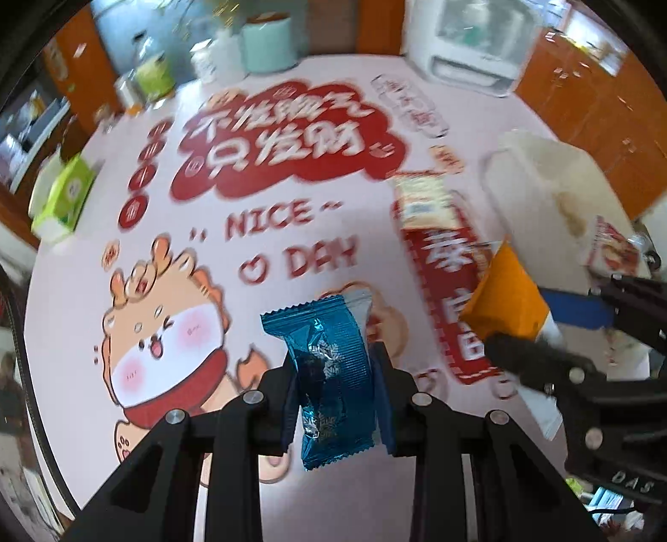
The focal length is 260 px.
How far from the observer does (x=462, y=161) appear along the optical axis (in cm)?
30.3

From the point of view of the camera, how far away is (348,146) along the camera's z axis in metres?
0.30

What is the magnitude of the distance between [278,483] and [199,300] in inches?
7.00

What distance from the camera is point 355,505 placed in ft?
0.49

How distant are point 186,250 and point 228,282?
6.6 cm

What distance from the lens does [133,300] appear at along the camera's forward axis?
21.6 centimetres

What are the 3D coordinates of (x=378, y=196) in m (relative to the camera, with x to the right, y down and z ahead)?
(0.048, -0.081, 0.270)

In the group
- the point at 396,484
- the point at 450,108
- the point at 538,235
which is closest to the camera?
the point at 396,484

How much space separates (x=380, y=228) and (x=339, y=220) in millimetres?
41

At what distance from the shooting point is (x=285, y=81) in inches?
15.01

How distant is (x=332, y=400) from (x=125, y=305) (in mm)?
253

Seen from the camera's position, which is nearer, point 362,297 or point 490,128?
point 362,297

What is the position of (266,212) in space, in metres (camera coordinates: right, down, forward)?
(-0.069, -0.060, 0.258)

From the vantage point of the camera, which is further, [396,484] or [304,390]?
[396,484]

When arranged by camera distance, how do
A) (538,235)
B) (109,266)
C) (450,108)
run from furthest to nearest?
(450,108) → (109,266) → (538,235)

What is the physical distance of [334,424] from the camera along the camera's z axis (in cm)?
9.5

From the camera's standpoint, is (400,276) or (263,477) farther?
(400,276)

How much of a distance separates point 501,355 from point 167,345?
25.3 cm

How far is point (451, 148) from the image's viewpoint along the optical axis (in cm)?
31.2

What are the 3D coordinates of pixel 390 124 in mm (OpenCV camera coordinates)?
(81, -211, 327)

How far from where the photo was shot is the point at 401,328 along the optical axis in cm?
21.4

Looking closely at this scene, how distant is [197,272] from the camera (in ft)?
0.76

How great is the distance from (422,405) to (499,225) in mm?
273
